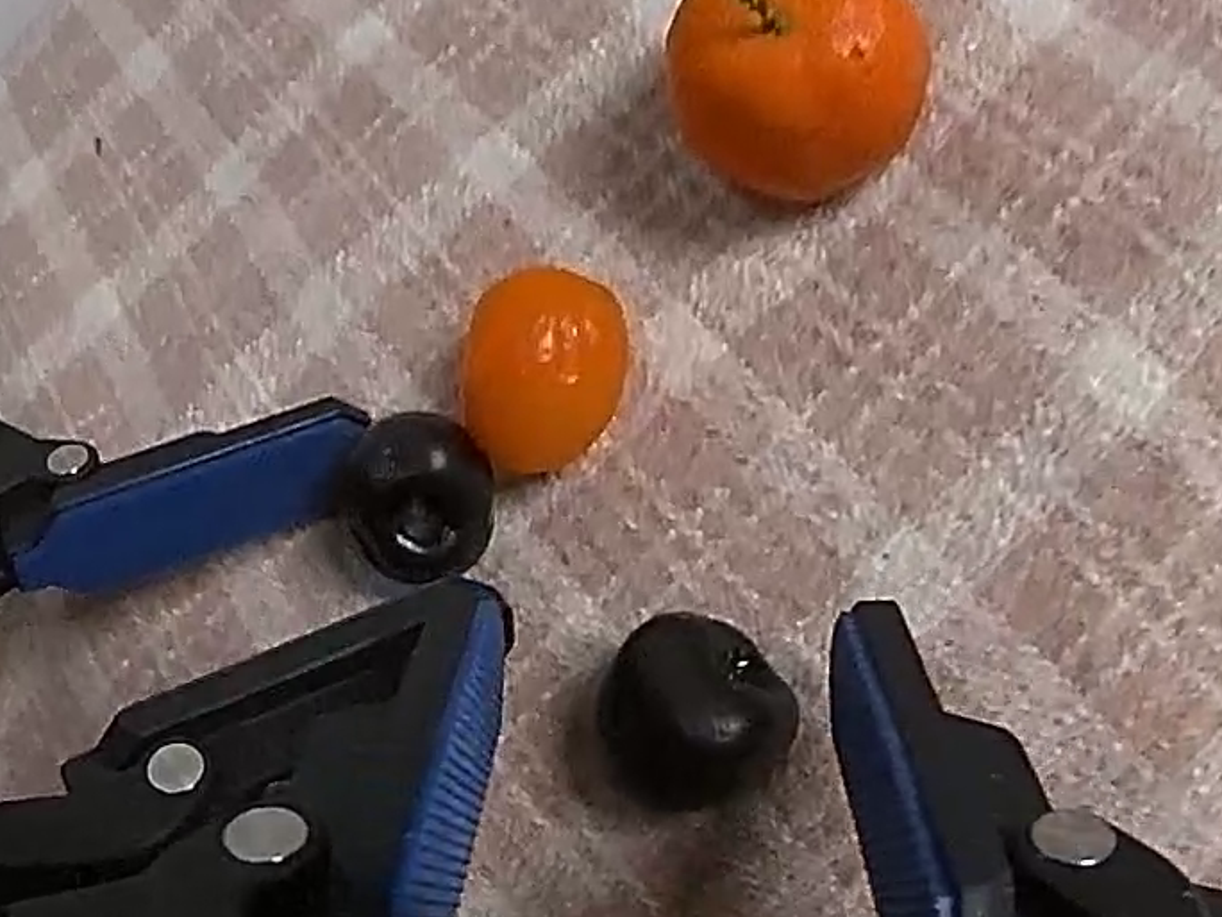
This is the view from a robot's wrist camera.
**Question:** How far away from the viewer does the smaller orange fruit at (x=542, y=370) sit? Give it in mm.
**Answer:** 146

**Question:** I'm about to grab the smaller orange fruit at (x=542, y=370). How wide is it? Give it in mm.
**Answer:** 23

